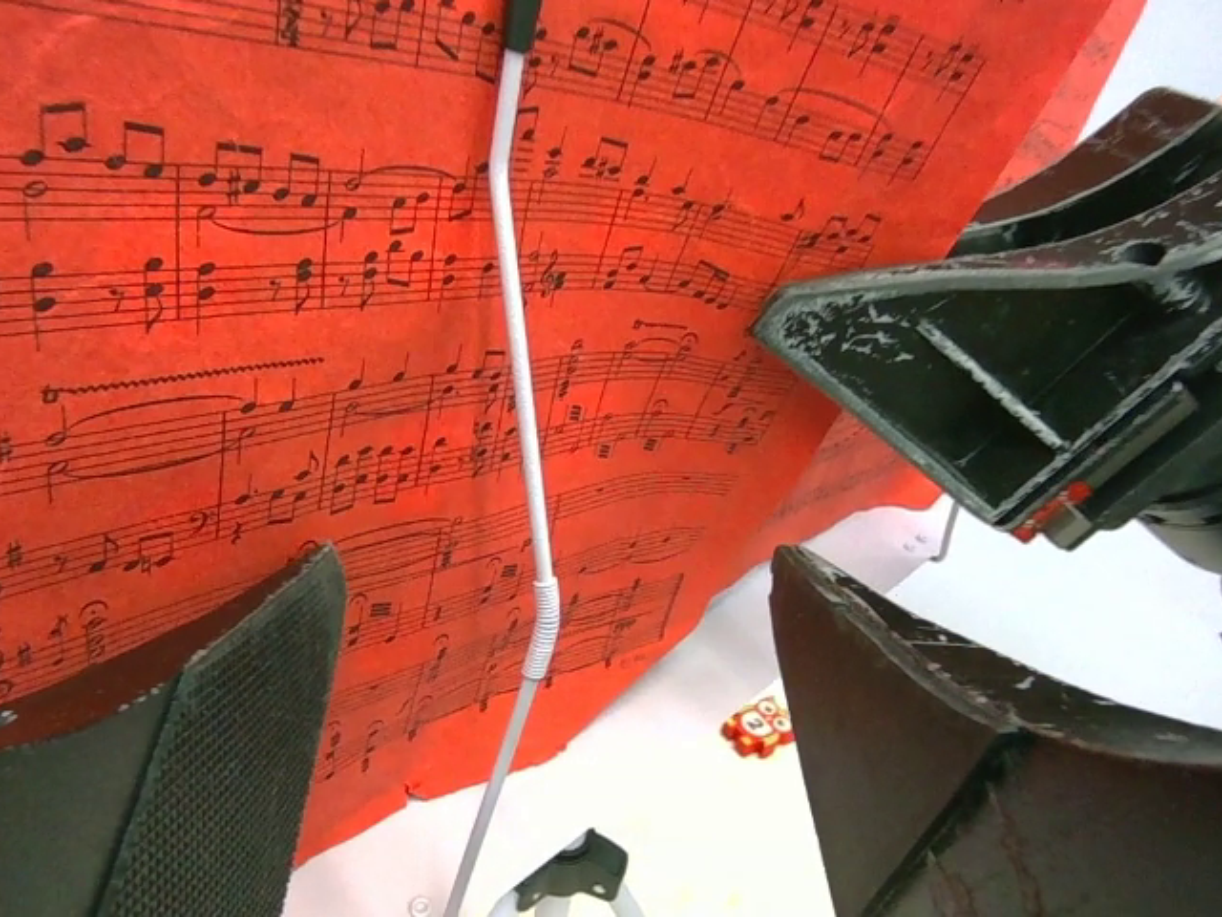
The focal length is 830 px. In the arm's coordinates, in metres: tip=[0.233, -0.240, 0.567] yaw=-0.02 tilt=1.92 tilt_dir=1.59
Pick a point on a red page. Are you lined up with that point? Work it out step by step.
Red page: at (119, 335)
Where the gripper would land if it went straight down: (553, 602)
Gap right in the picture ≈ -0.061 m
Gap up in the picture ≈ -0.023 m (as if seen from straight overhead; perspective puts the point's pixel above the landing spot)
Picture right, in the arm's axes = (cos(yaw), sin(yaw)) = (cos(-0.02), sin(-0.02)) = (1.000, -0.020)
Picture up, in the arm's axes = (-sin(yaw), cos(yaw)) = (0.020, 1.000)
Move = gap right × picture right + gap up × picture up = -0.061 × (1.000, -0.020) + (-0.023) × (0.020, 1.000) = (-0.061, -0.022) m
New position = tip + move = (0.233, -0.240) + (-0.061, -0.022) = (0.172, -0.262) m
Length of the move = √((-0.061)² + (-0.022)²) = 0.065 m
Lined up (within 0.02 m)? 0.065 ≥ 0.02, so no
